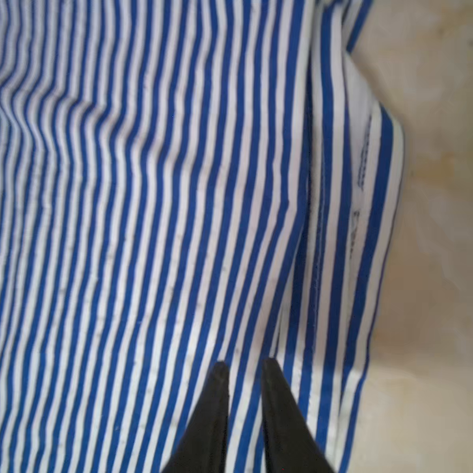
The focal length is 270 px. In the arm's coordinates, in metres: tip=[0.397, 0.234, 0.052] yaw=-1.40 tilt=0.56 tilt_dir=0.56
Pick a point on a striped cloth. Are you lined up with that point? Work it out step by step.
Striped cloth: at (133, 168)
Where the gripper would land: (256, 347)
Gap right in the picture ≈ -0.059 m
Gap up in the picture ≈ 0.081 m
Picture right, in the arm's axes = (cos(yaw), sin(yaw)) = (cos(-1.40), sin(-1.40)) = (0.170, -0.985)
Picture up, in the arm's axes = (-sin(yaw), cos(yaw)) = (0.985, 0.170)
Move = gap right × picture right + gap up × picture up = -0.059 × (0.170, -0.985) + 0.081 × (0.985, 0.170) = (0.070, 0.072) m
Target = tip + move = (0.397, 0.234) + (0.070, 0.072) = (0.467, 0.306) m
Distance to move = √(0.070² + 0.072²) = 0.100 m
Lined up (within 0.02 m)? 0.100 ≥ 0.02, so no
